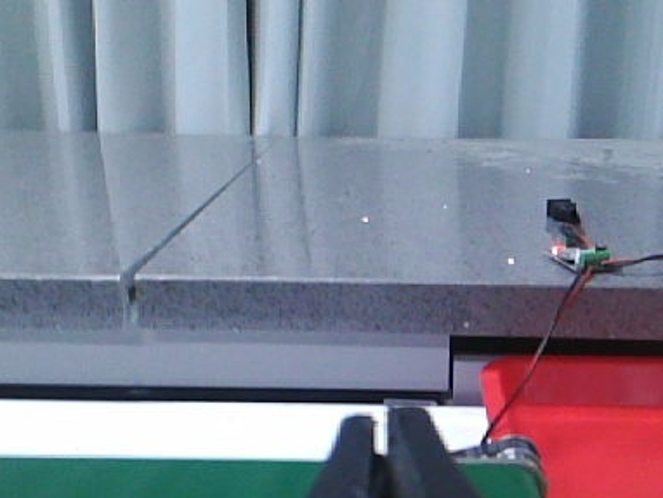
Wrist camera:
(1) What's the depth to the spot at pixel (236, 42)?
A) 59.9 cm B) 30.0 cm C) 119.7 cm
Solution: C
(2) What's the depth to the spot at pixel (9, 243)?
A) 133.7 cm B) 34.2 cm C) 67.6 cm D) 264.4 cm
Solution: C
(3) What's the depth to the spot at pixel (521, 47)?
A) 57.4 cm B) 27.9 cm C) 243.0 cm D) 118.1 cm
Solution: D
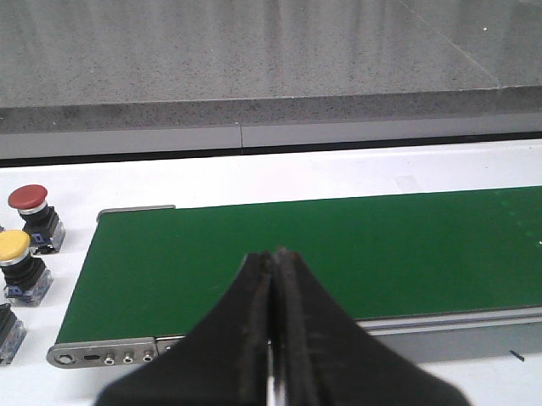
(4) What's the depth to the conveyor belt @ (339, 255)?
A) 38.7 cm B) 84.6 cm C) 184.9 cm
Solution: A
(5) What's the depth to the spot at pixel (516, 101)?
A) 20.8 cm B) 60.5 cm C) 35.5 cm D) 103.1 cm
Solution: B
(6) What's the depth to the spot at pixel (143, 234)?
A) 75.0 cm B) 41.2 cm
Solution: B
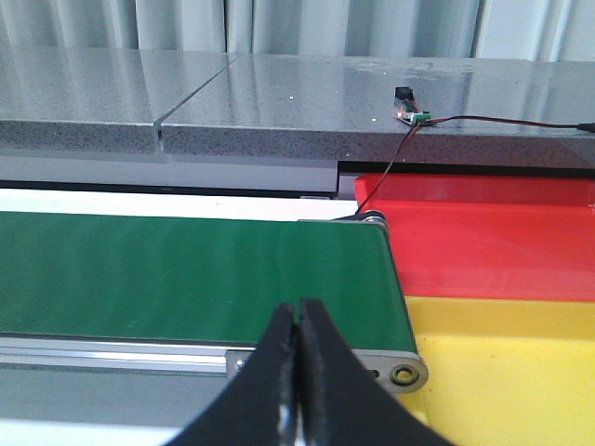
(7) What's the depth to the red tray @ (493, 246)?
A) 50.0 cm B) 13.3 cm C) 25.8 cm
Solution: A
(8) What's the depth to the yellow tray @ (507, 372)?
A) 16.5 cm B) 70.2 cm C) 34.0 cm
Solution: C
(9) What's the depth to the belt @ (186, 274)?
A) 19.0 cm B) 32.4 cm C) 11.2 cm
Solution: B
